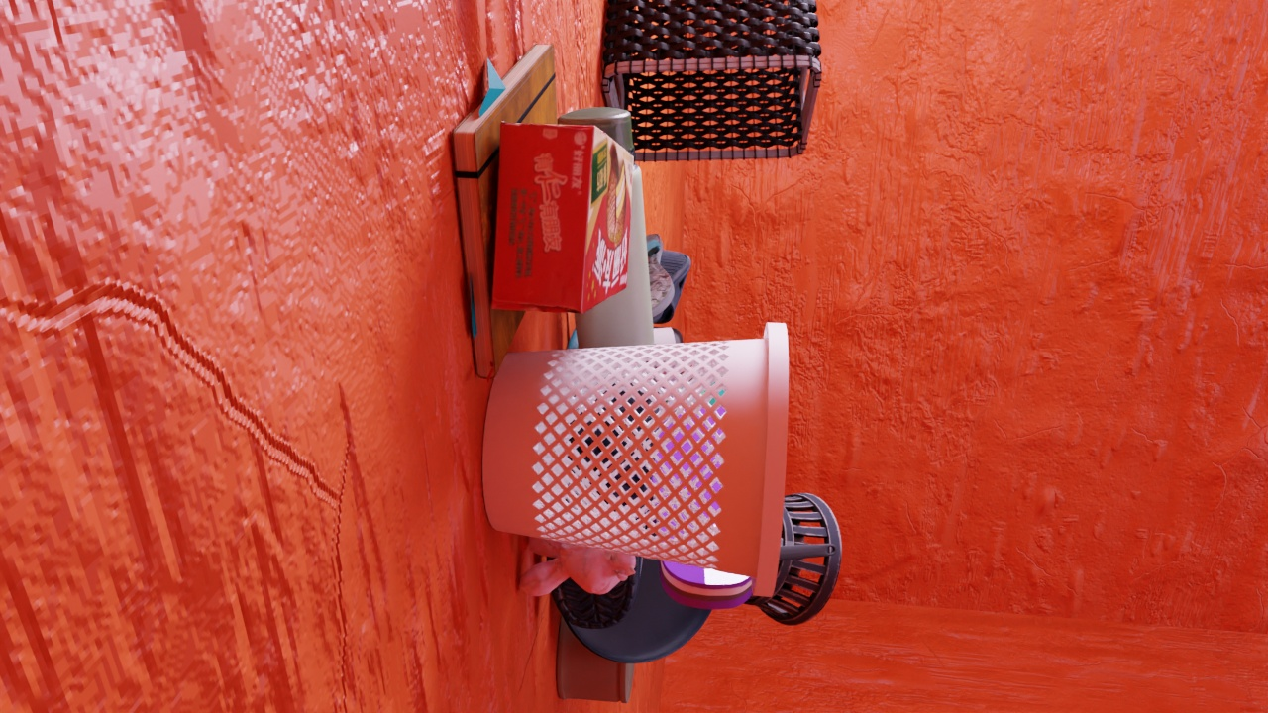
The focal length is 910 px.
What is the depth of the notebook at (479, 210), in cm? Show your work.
Edges: (537, 44), (481, 377)
True size across the view: about 23.5 cm
Size in the image = sqrt((537 - 481)^2 + (377 - 44)^2) = 338 px
Distance from the camera = focal length * true size / size in the image = 910 * 23.5 / 338 = 63.3 cm
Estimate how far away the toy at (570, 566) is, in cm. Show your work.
Edges: (522, 555), (634, 574)
True size across the view: about 9.2 cm
Size in the image = sqrt((634 - 522)^2 + (574 - 555)^2) = 114 px
Distance from the camera = focal length * true size / size in the image = 910 * 9.2 / 114 = 73.4 cm
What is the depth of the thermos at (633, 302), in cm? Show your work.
Edges: (597, 108), (616, 346)
True size across the view: about 22.1 cm
Size in the image = sqrt((616 - 597)^2 + (346 - 108)^2) = 239 px
Distance from the camera = focal length * true size / size in the image = 910 * 22.1 / 239 = 84.1 cm
